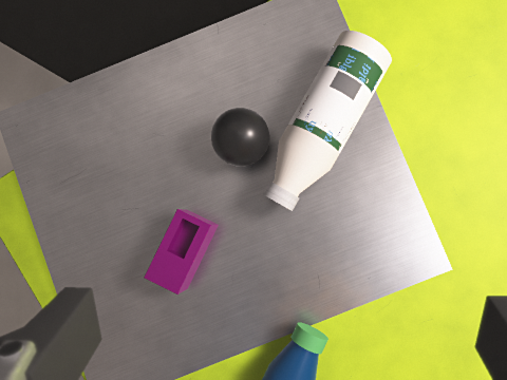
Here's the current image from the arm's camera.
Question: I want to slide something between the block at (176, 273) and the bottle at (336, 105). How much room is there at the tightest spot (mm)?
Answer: 52

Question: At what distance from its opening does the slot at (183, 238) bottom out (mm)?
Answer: 13

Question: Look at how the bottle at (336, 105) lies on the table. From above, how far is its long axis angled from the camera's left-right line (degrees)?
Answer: 60

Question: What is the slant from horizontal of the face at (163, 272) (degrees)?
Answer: 0

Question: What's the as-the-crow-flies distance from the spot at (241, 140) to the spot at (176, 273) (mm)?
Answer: 129

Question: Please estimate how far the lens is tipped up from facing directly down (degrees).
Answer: 8

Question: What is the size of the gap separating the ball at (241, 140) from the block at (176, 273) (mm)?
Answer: 56

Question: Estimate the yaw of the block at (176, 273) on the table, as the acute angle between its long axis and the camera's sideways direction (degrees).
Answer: 64

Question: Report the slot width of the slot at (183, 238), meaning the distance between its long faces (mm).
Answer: 17

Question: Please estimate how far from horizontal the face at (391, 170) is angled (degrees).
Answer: 0

